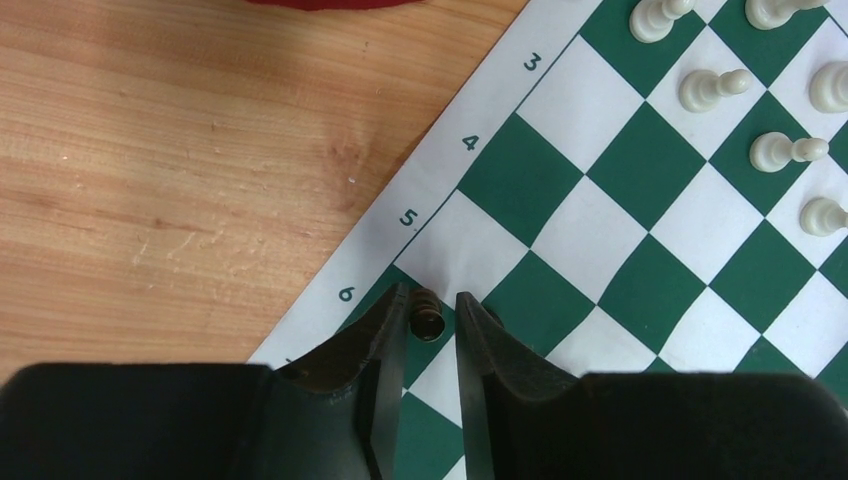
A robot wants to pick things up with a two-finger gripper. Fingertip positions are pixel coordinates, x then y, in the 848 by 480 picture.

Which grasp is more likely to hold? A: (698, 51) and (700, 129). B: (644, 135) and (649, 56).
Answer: A

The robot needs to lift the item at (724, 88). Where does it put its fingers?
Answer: [[682, 43], [725, 141]]

